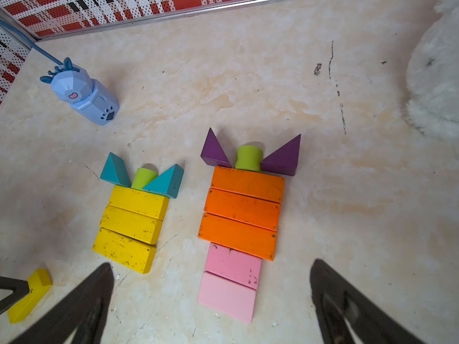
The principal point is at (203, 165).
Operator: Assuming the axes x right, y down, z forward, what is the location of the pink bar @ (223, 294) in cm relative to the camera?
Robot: (1.7, 13.2, 21.5)
